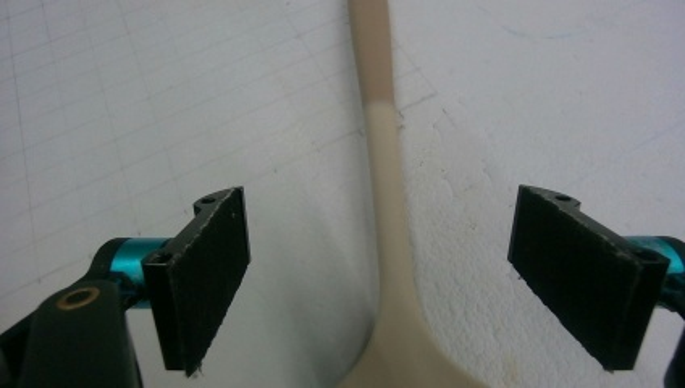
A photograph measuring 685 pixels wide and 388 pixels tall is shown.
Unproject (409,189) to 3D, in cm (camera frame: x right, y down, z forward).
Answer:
(3.2, -0.2, 16.8)

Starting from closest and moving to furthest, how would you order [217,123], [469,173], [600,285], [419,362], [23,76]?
[600,285] < [419,362] < [469,173] < [217,123] < [23,76]

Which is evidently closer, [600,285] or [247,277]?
[600,285]

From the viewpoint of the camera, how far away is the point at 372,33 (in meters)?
0.209

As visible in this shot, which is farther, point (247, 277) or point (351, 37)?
point (351, 37)

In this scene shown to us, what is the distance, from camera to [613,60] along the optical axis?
0.626 feet

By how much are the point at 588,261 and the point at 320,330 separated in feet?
0.341

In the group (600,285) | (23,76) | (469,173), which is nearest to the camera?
(600,285)

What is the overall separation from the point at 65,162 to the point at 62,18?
117 millimetres

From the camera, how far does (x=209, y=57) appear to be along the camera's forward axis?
21.0 cm

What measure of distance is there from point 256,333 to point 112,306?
99 mm

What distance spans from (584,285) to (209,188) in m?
0.157

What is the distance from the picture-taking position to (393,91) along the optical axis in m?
0.192

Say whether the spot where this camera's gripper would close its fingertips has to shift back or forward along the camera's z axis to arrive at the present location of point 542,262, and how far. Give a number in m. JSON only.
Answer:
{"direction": "back", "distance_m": 0.025}

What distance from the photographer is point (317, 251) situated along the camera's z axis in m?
0.159

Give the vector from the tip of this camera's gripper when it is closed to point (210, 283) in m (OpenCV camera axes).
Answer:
(-0.038, 0.014, -0.035)

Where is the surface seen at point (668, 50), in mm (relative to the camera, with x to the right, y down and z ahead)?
(178, -78, 191)

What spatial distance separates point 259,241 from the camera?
162 mm

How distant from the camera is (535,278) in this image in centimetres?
9.0

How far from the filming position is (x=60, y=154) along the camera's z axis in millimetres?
189

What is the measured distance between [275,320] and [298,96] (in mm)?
117

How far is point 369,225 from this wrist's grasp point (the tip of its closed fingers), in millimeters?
50

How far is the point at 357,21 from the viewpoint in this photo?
0.213 m

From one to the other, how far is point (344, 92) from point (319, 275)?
10.0cm

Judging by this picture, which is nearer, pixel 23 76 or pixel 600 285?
pixel 600 285

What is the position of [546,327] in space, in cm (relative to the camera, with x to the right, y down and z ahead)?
(8.2, 5.4, 14.0)

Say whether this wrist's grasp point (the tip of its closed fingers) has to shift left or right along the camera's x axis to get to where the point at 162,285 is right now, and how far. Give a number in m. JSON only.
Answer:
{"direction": "left", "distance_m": 0.042}
